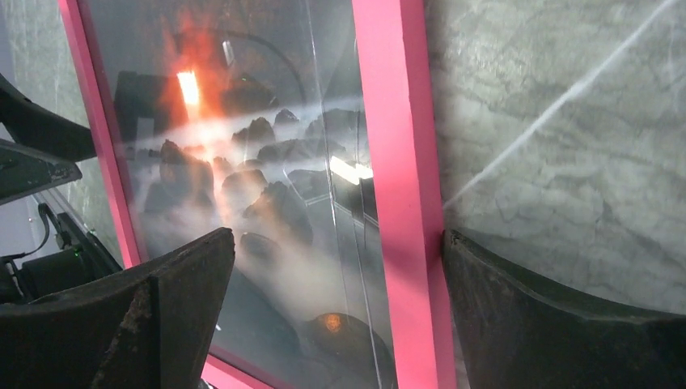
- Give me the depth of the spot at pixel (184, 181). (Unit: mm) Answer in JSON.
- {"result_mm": 265}
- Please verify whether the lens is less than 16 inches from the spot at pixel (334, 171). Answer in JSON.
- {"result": true}
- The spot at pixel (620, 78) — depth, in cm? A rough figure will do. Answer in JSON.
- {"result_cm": 11}
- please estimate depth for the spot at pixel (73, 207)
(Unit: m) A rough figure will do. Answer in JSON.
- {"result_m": 0.49}
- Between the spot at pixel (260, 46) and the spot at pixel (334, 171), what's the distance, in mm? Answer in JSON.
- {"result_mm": 79}
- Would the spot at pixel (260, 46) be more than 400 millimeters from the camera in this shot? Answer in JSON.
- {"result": false}
